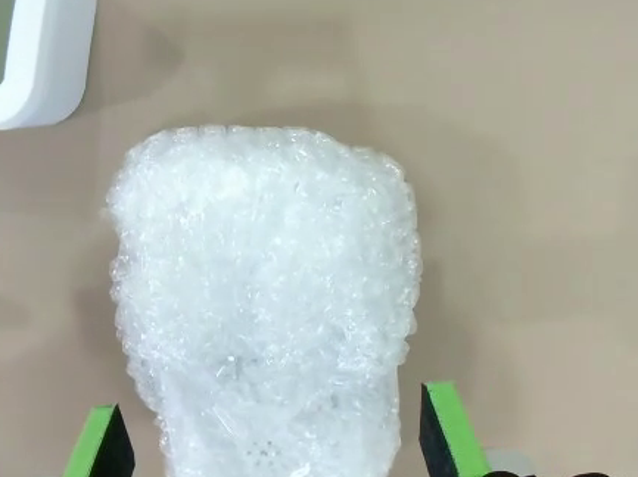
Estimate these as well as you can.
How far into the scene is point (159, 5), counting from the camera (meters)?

Approx. 0.194 meters

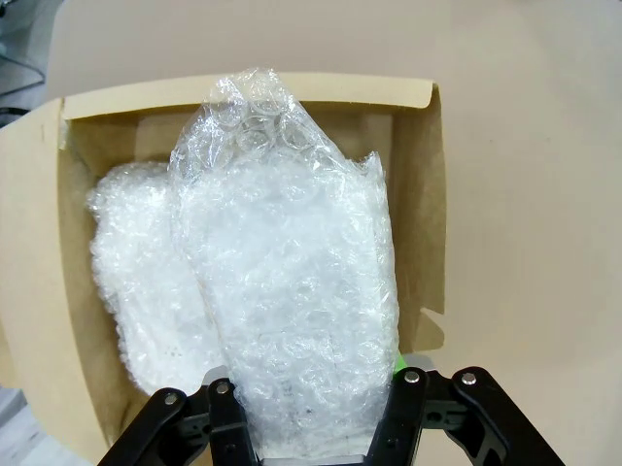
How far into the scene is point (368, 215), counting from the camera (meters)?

Approx. 0.089 meters

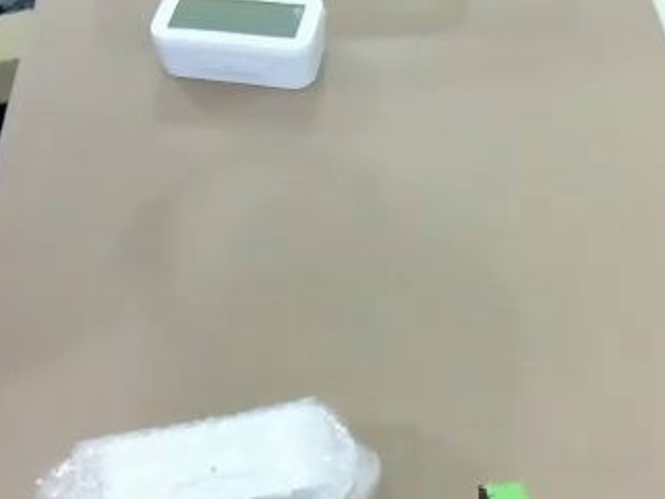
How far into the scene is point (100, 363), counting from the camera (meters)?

Approx. 0.509 meters

